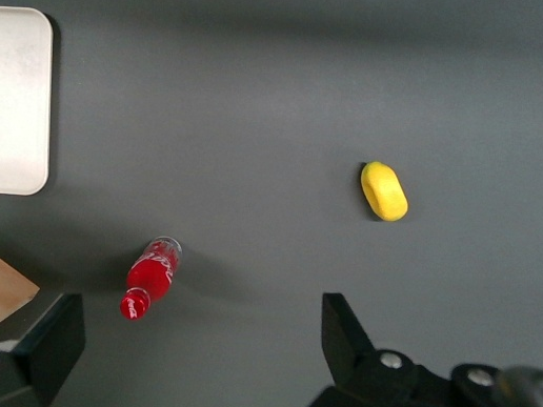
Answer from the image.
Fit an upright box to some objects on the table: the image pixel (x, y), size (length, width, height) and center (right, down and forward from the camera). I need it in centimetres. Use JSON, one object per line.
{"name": "red soda bottle", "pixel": [149, 278], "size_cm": [4.5, 4.2, 19.0], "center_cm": [-14.4, 7.9, 50.8]}
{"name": "yellow object", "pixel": [382, 189], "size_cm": [8.1, 4.5, 4.8], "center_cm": [15.2, -1.9, 59.1]}

